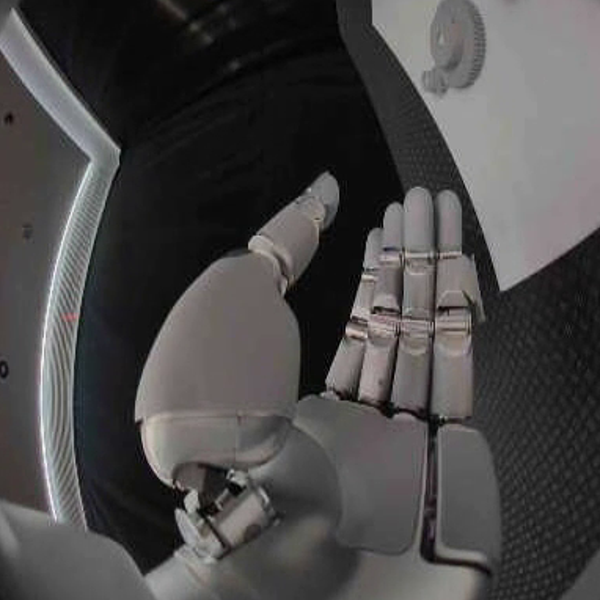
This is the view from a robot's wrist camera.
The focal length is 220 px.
- distance between the point at [362, 90] and the point at [211, 176] (centimeters): 81
- estimated depth of the point at [465, 167] (centimeters): 13
- Euclidean the point at [321, 285]–the point at [465, 167] (centimeters): 55
- closer one (the point at [321, 285], the point at [206, 65]): point at [321, 285]
- measured depth of the point at [362, 90] (centimeters): 79
- depth reading for the point at [211, 176] (centimeters): 90
- the point at [465, 68] depth (from camera) (centimeters): 8
